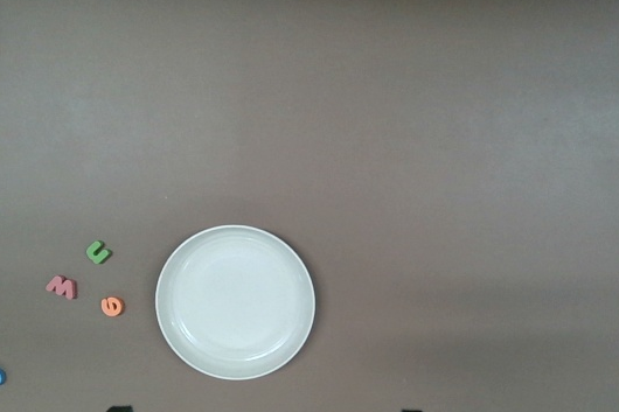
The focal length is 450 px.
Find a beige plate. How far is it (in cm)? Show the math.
Position in the image: (235, 302)
Endpoints: (155, 302), (315, 302)
Size in pixels = 315 - 155 = 160 px
Actual size ≈ 20.1 cm
Distance = focal length * actual size / size in pixels = 450 * 20.1 / 160 = 56.5 cm
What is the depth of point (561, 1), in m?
0.531
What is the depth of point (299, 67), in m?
0.544
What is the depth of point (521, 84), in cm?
54.4
